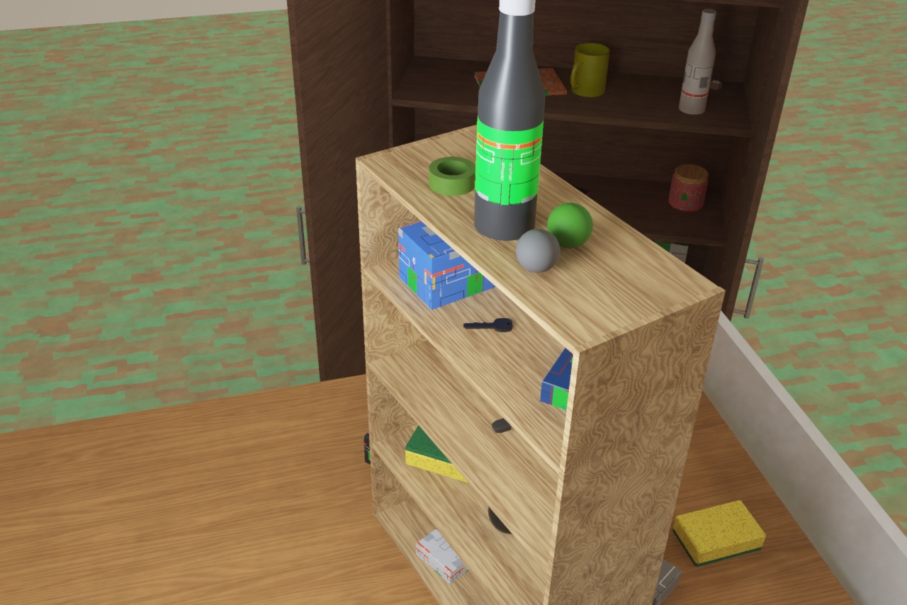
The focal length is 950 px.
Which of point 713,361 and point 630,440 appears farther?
point 713,361

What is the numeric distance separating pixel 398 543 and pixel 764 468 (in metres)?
0.61

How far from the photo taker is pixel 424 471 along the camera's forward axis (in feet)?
4.11

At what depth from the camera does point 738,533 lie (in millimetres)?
1330

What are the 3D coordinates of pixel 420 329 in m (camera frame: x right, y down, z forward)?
(-0.036, 0.030, 1.036)

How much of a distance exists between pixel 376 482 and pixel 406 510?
77 millimetres

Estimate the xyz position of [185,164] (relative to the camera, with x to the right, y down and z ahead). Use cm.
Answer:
(-107.3, -55.2, 381.1)

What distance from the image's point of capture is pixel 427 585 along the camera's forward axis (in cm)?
128.0

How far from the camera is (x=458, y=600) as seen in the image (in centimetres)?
126.2

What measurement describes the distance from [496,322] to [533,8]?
359 millimetres

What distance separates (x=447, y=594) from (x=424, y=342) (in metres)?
0.34

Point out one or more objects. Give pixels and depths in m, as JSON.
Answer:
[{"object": "sponge", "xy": [718, 533], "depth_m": 1.329}, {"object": "ball", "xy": [570, 224], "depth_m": 0.874}]

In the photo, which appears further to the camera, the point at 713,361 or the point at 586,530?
the point at 713,361

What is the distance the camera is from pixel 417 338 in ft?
4.04

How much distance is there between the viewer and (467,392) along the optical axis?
116.5 cm

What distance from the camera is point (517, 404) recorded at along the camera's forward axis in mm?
938

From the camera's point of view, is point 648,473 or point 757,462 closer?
point 648,473

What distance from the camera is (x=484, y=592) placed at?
127.3 centimetres
